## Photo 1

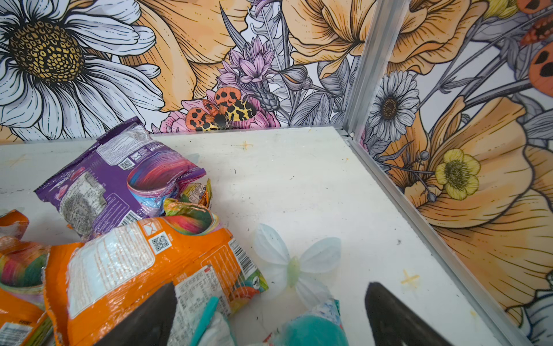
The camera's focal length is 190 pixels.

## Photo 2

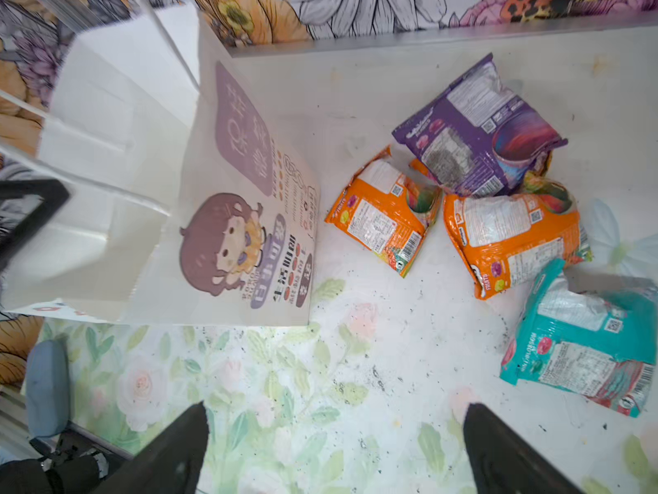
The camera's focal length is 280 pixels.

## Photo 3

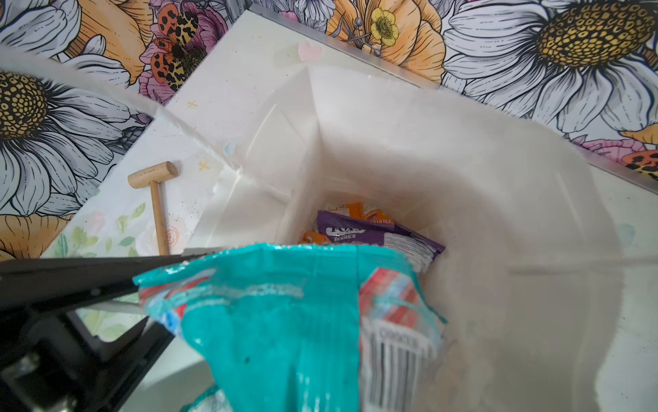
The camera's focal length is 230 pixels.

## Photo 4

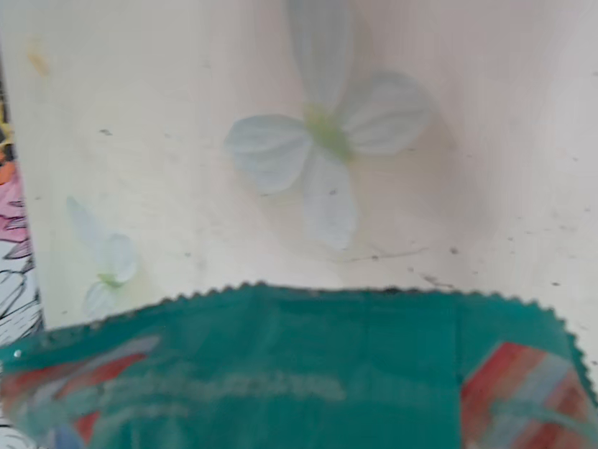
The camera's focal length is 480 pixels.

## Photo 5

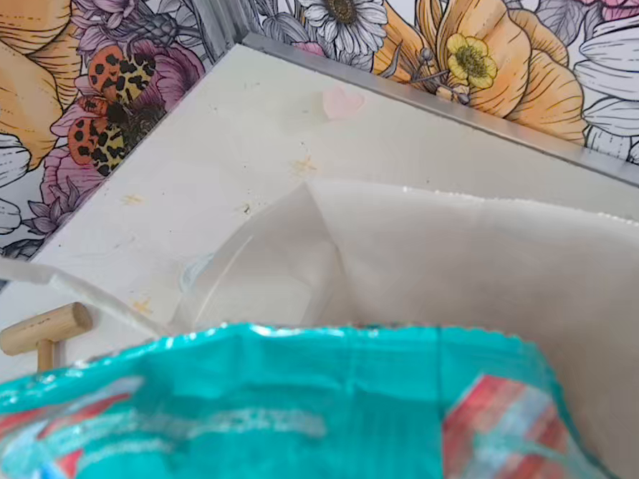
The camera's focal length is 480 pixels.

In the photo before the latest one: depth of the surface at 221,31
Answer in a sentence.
The distance from the camera to the surface at 221,31 is 23.5 cm.
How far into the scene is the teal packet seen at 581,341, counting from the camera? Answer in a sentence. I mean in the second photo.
The distance from the camera to the teal packet seen at 581,341 is 26.7 cm.
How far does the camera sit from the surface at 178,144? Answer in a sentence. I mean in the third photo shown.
Seen from the camera, the surface at 178,144 lies at a depth of 44.4 cm.
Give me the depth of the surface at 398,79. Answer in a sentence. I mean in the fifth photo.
The z-distance from the camera to the surface at 398,79 is 60.5 cm.
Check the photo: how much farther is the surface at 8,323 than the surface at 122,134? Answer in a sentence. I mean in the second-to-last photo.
The camera's distance to the surface at 8,323 is greater than its distance to the surface at 122,134 by 20.6 cm.
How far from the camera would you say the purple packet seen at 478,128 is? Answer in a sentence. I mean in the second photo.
Judging by eye, the purple packet seen at 478,128 is 32.4 cm from the camera.
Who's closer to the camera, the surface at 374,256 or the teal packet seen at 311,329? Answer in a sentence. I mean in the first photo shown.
Measured from the camera, the closer of the surface at 374,256 and the teal packet seen at 311,329 is the teal packet seen at 311,329.
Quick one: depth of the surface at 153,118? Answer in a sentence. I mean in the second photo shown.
The distance from the camera to the surface at 153,118 is 27.2 cm.
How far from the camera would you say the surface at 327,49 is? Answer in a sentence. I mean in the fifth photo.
The range from the camera to the surface at 327,49 is 65.0 cm.
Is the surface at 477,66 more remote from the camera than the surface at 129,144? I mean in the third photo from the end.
No
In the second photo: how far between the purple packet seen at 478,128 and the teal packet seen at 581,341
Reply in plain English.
Straight-line distance, the purple packet seen at 478,128 to the teal packet seen at 581,341: 23.8 cm.
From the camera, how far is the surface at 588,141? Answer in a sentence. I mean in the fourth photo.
From where the picture was taken, the surface at 588,141 is about 13.9 cm away.
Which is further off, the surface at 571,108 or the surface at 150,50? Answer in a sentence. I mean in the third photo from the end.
From the camera's viewpoint, the farther of the surface at 571,108 and the surface at 150,50 is the surface at 150,50.
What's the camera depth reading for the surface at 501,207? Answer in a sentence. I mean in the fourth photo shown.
The surface at 501,207 sits 16.4 cm from the camera.
